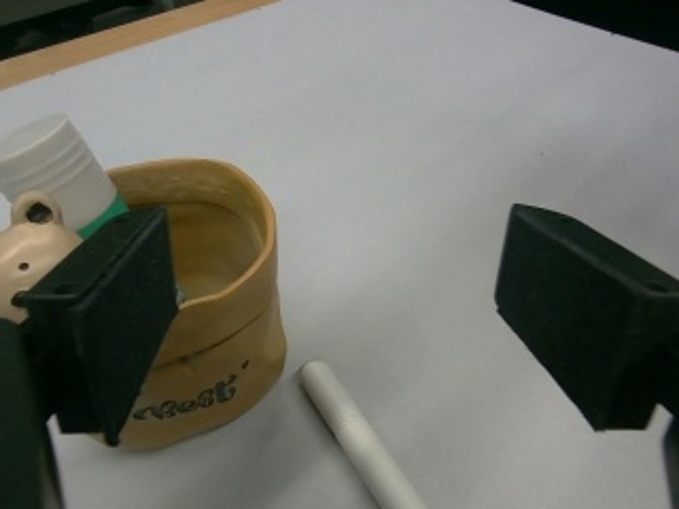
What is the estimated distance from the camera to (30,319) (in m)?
0.067

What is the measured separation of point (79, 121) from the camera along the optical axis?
0.302 metres

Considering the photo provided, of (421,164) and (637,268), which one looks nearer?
(637,268)

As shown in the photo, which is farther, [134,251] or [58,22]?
[58,22]

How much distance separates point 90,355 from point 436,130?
281mm

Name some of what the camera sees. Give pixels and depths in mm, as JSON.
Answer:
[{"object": "glue stick", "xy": [51, 164], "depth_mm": 113}, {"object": "tan pouch", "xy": [221, 319], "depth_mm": 124}, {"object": "white pen", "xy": [355, 435], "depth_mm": 163}, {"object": "desk", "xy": [448, 128], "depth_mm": 313}]

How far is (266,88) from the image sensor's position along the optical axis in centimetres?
34.0

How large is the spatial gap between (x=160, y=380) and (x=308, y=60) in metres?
0.311

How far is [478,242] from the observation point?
0.244 m

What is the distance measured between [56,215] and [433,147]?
0.794ft

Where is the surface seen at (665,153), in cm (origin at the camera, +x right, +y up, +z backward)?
(20.2, 6.3, -30.1)

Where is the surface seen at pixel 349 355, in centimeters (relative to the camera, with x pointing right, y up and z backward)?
(0.4, -4.3, -19.7)

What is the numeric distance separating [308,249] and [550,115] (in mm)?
207

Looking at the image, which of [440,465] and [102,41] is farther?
[102,41]

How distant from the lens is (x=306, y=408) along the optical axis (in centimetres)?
18.0

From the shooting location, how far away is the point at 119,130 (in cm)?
29.7

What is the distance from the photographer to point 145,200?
161mm

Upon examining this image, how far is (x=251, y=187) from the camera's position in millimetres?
147
